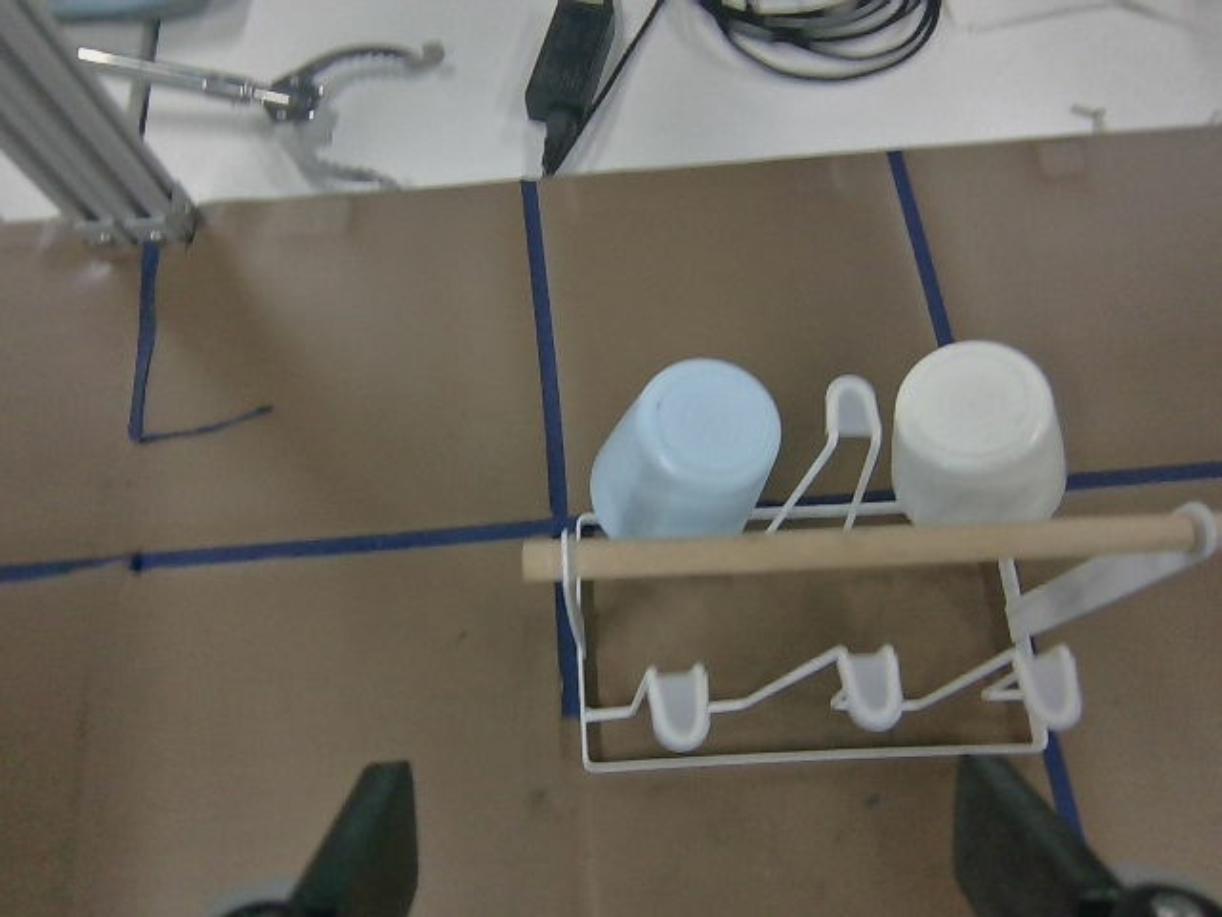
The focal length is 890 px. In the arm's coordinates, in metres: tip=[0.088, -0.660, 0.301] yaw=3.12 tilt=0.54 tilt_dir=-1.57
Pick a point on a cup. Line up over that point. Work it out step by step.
Cup: at (684, 459)
Going straight down, the gripper lands at: (655, 834)
Gap right in the image ~ 0.013 m
Gap up in the image ~ 0.124 m
Image right, in the arm's axes = (cos(yaw), sin(yaw)) = (cos(3.12), sin(3.12)) = (-1.000, 0.022)
Image up, in the arm's axes = (-sin(yaw), cos(yaw)) = (-0.022, -1.000)
Move = gap right * image right + gap up * image up = 0.013 * (-1.000, 0.022) + 0.124 * (-0.022, -1.000) = (-0.016, -0.124) m
Goal = tip + move = (0.088, -0.660) + (-0.016, -0.124) = (0.072, -0.784) m
Distance to move = sqrt((-0.016)**2 + (-0.124)**2) = 0.125 m
Lined up to begin with (within 0.02 m)? 0.125 >= 0.02, so no
